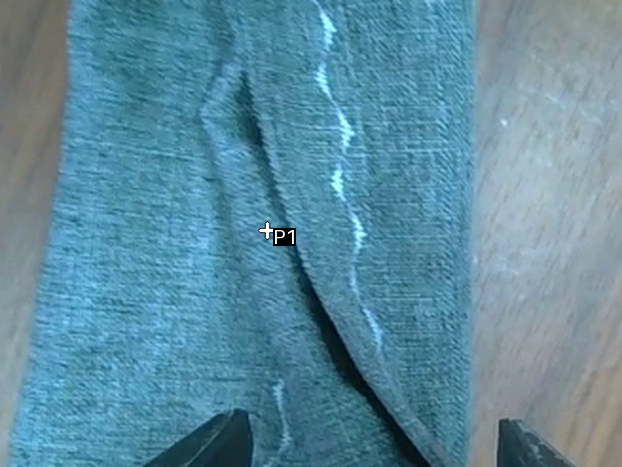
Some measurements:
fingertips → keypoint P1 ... 0.052 metres
